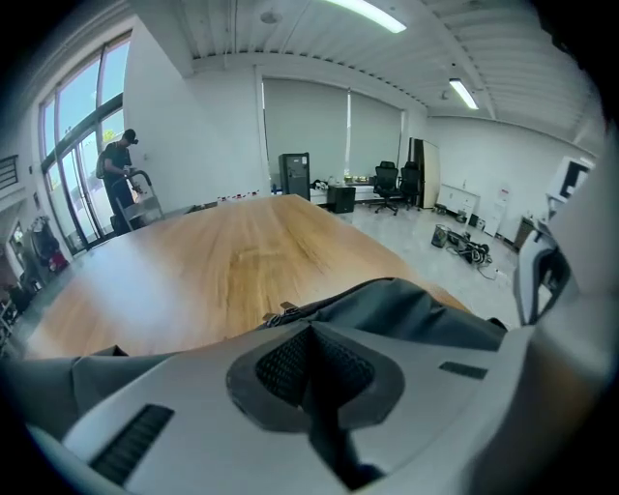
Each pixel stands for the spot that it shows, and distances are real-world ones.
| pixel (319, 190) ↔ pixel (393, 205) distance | 1.71 m |
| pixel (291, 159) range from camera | 1.88 m |
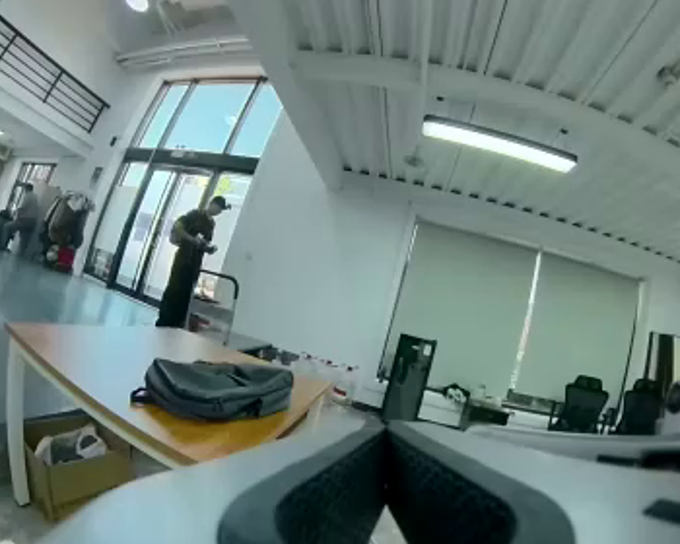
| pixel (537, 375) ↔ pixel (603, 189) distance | 2.42 m |
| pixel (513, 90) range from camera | 1.60 m |
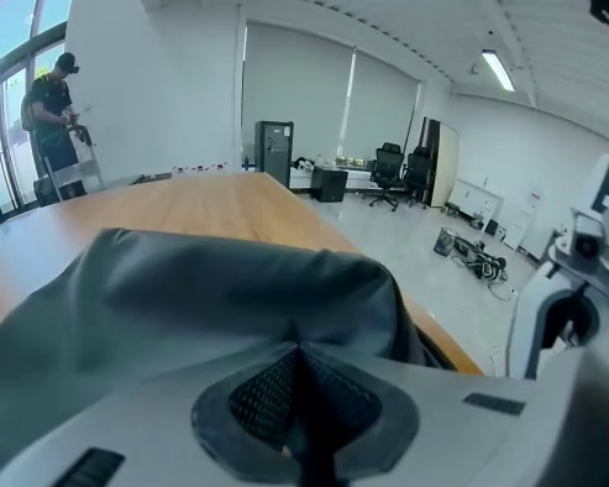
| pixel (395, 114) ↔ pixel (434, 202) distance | 1.98 m |
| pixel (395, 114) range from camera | 3.19 m |
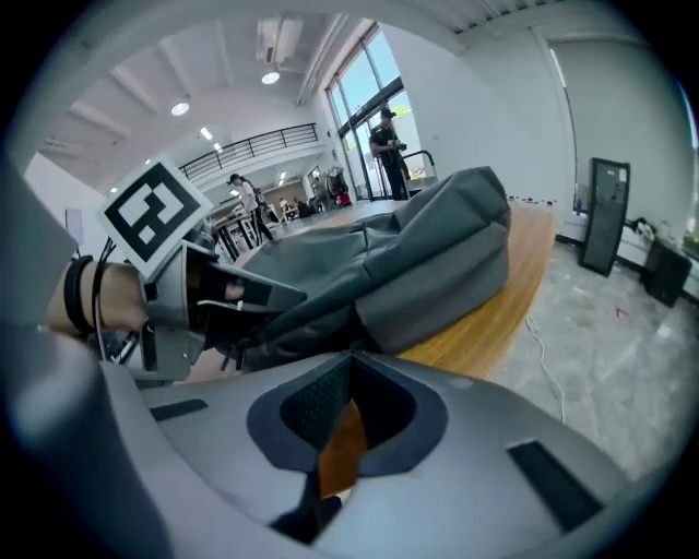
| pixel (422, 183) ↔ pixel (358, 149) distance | 3.72 m |
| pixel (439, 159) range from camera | 2.30 m |
